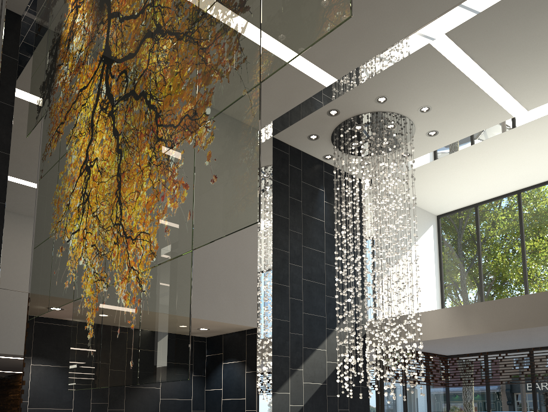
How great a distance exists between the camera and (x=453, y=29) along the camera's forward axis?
6686 millimetres

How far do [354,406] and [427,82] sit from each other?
5.04 m

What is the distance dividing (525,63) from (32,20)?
597cm

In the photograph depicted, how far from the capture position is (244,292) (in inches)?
292

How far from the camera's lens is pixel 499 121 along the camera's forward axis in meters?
8.44

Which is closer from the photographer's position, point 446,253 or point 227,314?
point 227,314

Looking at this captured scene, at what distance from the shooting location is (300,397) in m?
7.53

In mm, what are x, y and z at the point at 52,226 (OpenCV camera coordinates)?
(-1610, 144, 3782)

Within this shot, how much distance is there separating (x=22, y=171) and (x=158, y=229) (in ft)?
12.9

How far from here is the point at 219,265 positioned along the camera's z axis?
23.8ft

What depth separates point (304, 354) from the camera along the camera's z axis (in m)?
7.85

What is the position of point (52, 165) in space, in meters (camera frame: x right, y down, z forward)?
(-1.68, -0.30, 4.05)

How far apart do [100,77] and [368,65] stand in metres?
4.42

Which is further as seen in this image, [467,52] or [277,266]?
[277,266]

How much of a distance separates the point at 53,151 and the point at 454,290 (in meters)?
9.08

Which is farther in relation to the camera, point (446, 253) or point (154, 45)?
point (446, 253)

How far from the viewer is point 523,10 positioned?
254 inches

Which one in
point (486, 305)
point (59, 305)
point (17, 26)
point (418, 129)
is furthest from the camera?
point (418, 129)

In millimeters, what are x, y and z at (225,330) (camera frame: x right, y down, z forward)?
(-735, 1839, 7594)

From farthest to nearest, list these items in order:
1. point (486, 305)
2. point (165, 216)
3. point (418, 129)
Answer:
point (418, 129) > point (486, 305) > point (165, 216)

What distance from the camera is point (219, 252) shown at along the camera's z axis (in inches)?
288

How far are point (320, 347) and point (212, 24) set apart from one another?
6431 mm

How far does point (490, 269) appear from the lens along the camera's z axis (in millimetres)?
10532
